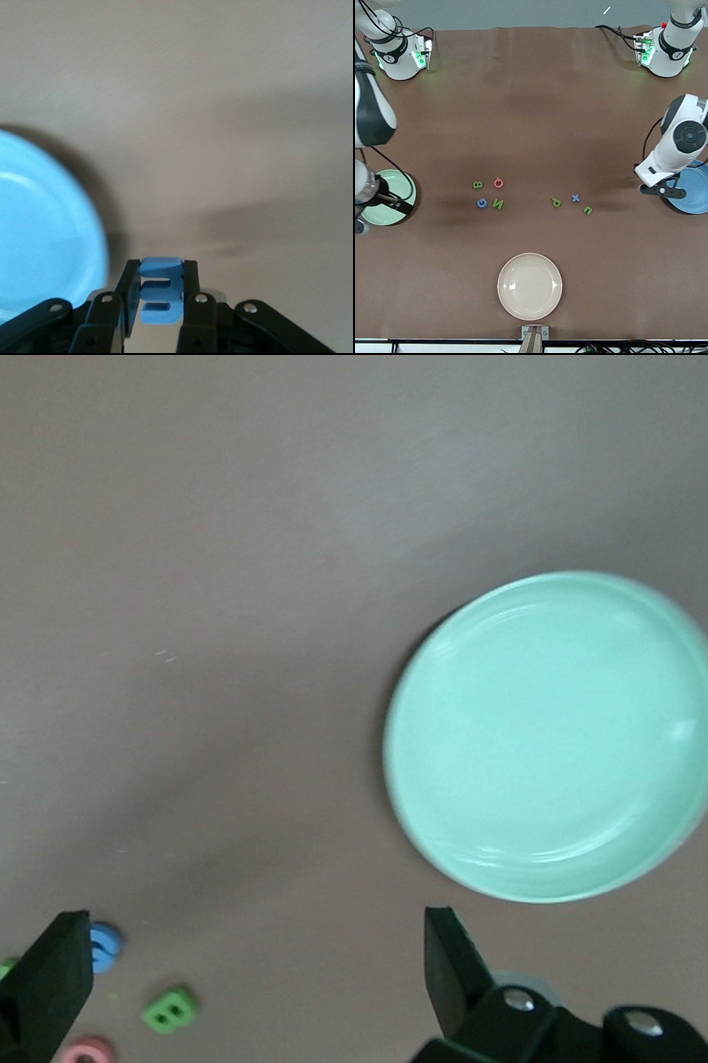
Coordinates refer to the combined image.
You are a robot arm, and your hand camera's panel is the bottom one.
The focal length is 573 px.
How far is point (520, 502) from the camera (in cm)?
33.4
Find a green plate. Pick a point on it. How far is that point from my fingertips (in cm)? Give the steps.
Where the fingertips would meet: at (257, 918), depth ≈ 16.4 cm
Green plate: at (556, 738), depth ≈ 35.4 cm
Forward = object depth - fingertip depth = 35.4 - 16.4 = 19.0 cm
Right of the fingertips ≈ 17.4 cm
Down from the fingertips ≈ -4.2 cm
Distance = √(forward² + right² + down²) = √(19.0² + 17.4² + (-4.2)²) = 26.1 cm
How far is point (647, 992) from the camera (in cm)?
39.0
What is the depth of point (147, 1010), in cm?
38.7
